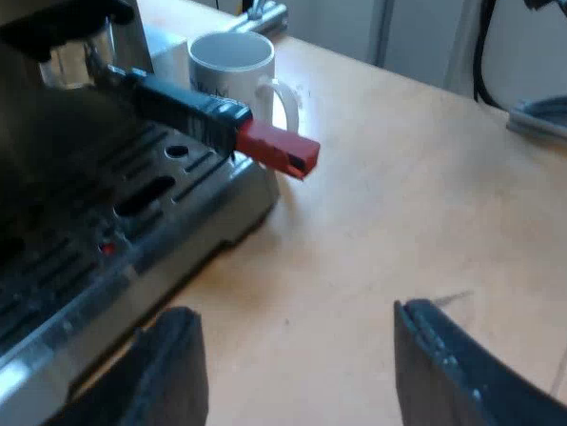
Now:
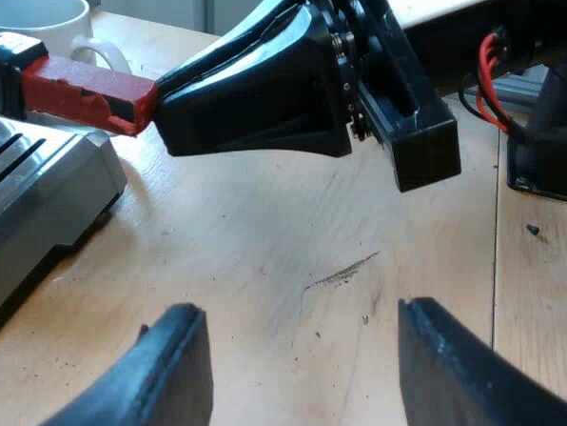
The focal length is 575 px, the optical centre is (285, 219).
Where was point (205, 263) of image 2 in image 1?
[328, 272]
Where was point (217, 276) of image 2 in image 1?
[335, 285]
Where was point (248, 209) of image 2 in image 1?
[372, 233]
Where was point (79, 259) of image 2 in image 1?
[236, 251]
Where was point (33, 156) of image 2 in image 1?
[218, 171]
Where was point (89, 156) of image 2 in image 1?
[257, 177]
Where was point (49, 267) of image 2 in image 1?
[215, 253]
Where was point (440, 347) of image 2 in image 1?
on the gripper
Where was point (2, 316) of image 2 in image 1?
[179, 284]
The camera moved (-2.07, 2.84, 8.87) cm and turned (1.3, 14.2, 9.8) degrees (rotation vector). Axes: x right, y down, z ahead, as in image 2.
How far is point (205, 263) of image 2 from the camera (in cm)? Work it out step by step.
Same point in image 1: (328, 272)
Lens distortion: small
With the camera's turn undone = (328, 272) rotated by (-1.3, -14.2, -9.8) degrees = (195, 290)
Shift in y = 290 - 263 = 27 px
Pixels from centre = 290 - 219 = 71 px
Depth = (focal length * move down - pixels from centre * move ahead) / shift = (575 * 2.84 - 71 * 8.87) / 27 = (1633 - 629.77) / 27 = 1003.23 / 27 = 37.2 cm
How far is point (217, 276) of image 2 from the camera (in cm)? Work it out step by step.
Same point in image 1: (335, 285)
Lens distortion: small
With the camera's turn undone = (335, 285) rotated by (-1.3, -14.2, -9.8) degrees = (204, 301)
Shift in y = 301 - 276 = 25 px
Pixels from centre = 301 - 219 = 82 px
Depth = (focal length * move down - pixels from centre * move ahead) / shift = (575 * 2.84 - 82 * 8.87) / 25 = (1633 - 727.34) / 25 = 905.66 / 25 = 36.2 cm
